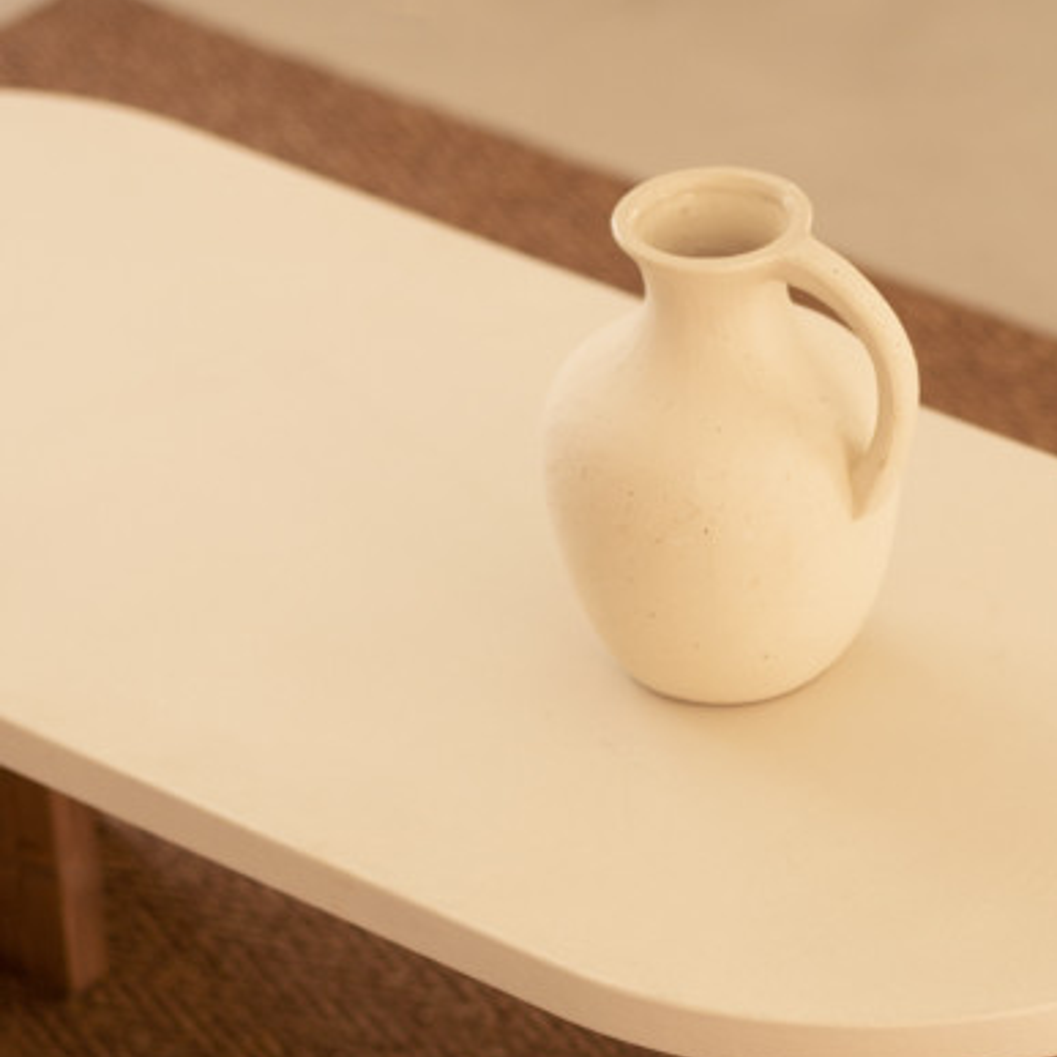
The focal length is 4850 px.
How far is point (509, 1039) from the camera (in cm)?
313.9
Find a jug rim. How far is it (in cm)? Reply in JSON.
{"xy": [711, 217], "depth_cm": 243.7}
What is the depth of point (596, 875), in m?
2.420
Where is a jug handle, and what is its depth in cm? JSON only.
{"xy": [880, 353], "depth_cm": 240.8}
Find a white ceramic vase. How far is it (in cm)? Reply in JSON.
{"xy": [730, 446], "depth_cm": 239.4}
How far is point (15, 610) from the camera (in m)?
2.591
